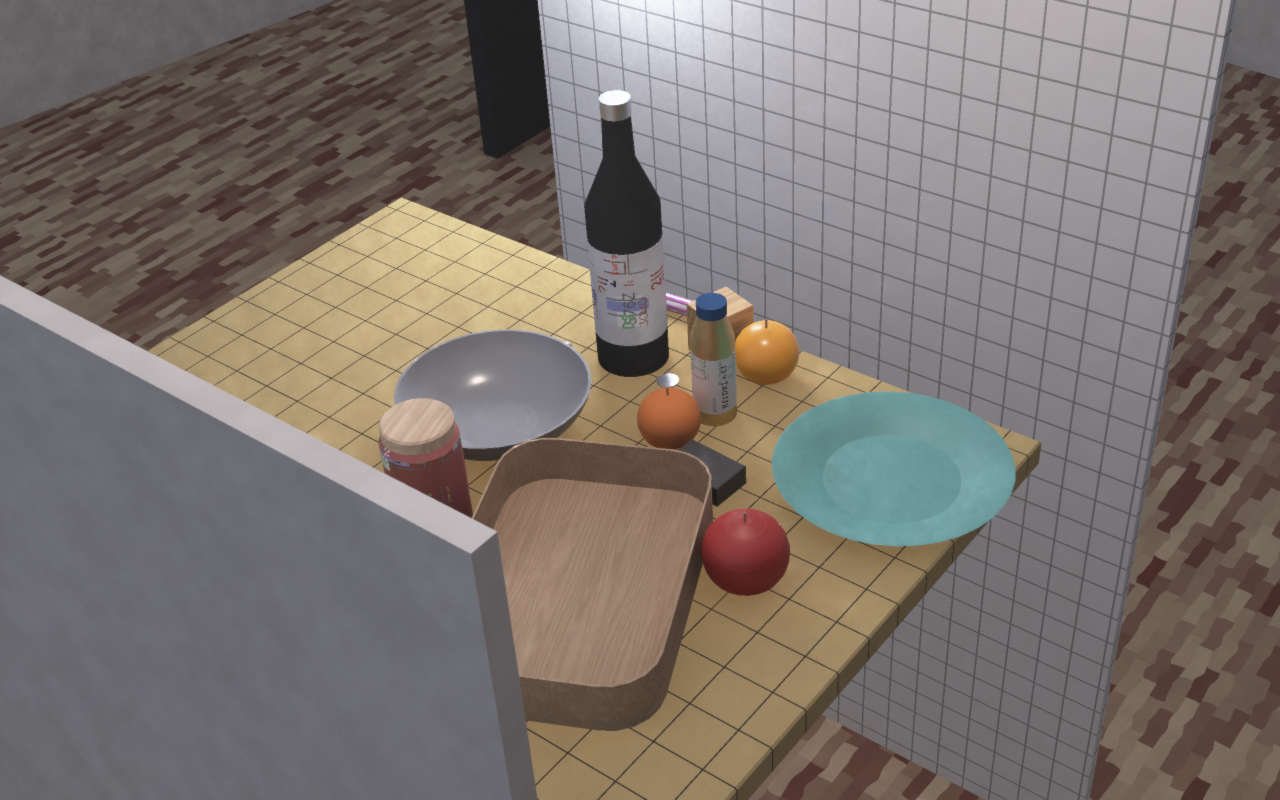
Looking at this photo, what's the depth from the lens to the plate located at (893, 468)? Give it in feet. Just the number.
4.8
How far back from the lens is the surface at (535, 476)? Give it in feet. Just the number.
4.9
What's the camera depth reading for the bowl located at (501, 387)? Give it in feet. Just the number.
5.3
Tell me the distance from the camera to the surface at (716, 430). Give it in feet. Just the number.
5.1
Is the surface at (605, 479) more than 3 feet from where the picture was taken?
Yes
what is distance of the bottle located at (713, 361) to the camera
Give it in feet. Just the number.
4.9
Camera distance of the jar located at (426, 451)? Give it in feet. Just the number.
4.5
